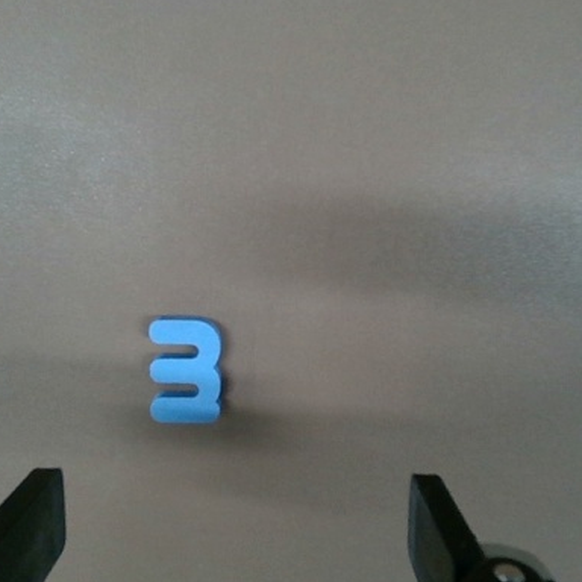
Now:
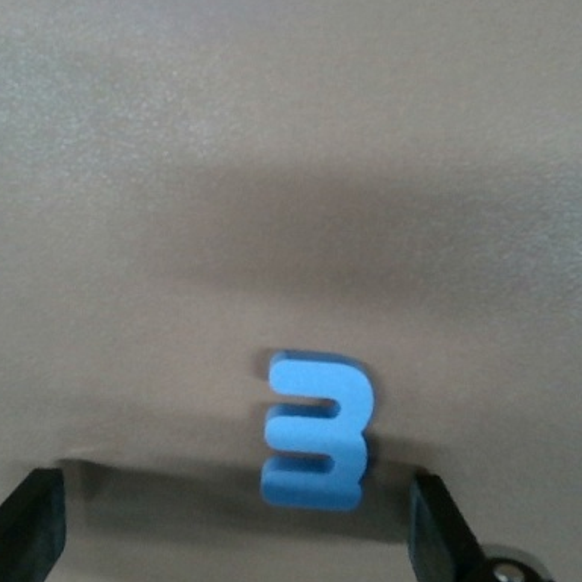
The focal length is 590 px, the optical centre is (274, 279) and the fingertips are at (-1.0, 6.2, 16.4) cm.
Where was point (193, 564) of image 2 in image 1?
[109, 474]
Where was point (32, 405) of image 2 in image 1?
out of view
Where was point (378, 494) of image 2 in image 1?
[232, 411]
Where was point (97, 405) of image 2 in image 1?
[35, 364]
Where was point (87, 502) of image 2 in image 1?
[29, 436]
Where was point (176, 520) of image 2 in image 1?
[94, 443]
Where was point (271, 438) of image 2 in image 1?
[154, 375]
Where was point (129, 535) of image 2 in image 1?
[61, 458]
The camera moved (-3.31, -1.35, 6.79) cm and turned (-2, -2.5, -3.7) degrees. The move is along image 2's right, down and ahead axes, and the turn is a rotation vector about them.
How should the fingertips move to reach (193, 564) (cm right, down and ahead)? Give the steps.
Same point in image 1: (109, 474)
Lens distortion: small
Without the rotation = (109, 474) rotated by (2, 2.5, 3.7) degrees = (127, 439)
Disparity in y = 439 − 564 = -125 px
Pixels from centre = 439 − 279 = 160 px
Depth = (focal length × move down − pixels from centre × move ahead) ÷ disparity = (590 × (-1.35) − 160 × 6.79) ÷ (-125) = (-796.5 − 1086.4) ÷ (-125) = -1882.9 ÷ (-125) = 15.1 cm
Right of the camera = (x − centre x) × depth ÷ focal length = (193 − 274) × 15.1 ÷ 590 = -2.1 cm
Down from the camera = (y − centre y) × depth ÷ focal length = (564 − 279) × 15.1 ÷ 590 = 7.3 cm
From the fingertips = (right, down, depth) − fingertips = (-2.1, 7.3, 15.1) − (-1.0, 6.2, 16.4) = (-1.1, 1.1, -1.3) cm
If I closed now, would that point be between the fingertips? maybe
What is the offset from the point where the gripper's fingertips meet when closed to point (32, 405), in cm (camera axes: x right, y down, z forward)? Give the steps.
Same point in image 1: out of view, so can't triangulate
Depth ≈ 14.5 cm
Right of the camera = (x − centre x) × depth ÷ focal length = (32 − 274) × 14.5 ÷ 590 = -5.9 cm
Down from the camera = (y − centre y) × depth ÷ focal length = (405 − 279) × 14.5 ÷ 590 = 3.1 cm
From the fingertips = (right, down, depth) − fingertips = (-5.9, 3.1, 14.5) − (-1.0, 6.2, 16.4) = (-4.9, -3.1, -1.9) cm
If I closed now, would that point be between the fingertips? no
